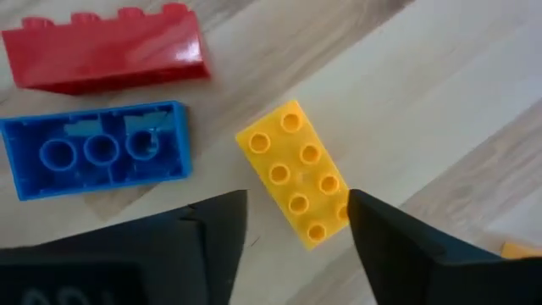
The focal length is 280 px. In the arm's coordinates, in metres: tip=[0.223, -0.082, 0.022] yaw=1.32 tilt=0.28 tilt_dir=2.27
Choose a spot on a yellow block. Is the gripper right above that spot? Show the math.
Yellow block: pixel (296, 173)
Going straight down, the gripper lands at: (287, 190)
Gap right in the image ≈ 0.005 m
Gap up in the image ≈ 0.008 m
Image right, in the arm's axes = (cos(yaw), sin(yaw)) = (cos(1.32), sin(1.32)) = (0.248, 0.969)
Image up, in the arm's axes = (-sin(yaw), cos(yaw)) = (-0.969, 0.248)
Move = gap right × image right + gap up × image up = 0.005 × (0.248, 0.969) + 0.008 × (-0.969, 0.248) = (-0.007, 0.007) m
New position = tip + move = (0.223, -0.082) + (-0.007, 0.007) = (0.216, -0.075) m
Distance to move = √((-0.007)² + 0.007²) = 0.010 m
Lined up (within 0.02 m)? 0.010 < 0.02, so yes
